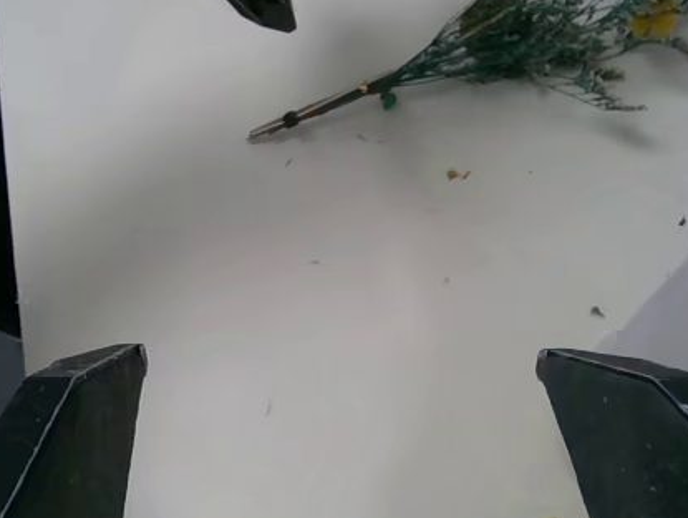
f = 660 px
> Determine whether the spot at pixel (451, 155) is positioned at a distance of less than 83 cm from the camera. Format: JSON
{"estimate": true}
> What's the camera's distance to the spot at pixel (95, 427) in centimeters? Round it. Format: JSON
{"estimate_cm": 8}
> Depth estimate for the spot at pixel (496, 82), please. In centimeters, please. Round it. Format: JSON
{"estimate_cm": 41}
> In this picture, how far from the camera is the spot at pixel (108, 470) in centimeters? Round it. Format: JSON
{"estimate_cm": 8}
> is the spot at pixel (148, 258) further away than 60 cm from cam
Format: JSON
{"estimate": false}
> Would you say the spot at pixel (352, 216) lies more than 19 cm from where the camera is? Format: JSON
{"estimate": true}
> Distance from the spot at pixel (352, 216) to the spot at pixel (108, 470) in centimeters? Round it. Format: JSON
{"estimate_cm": 29}
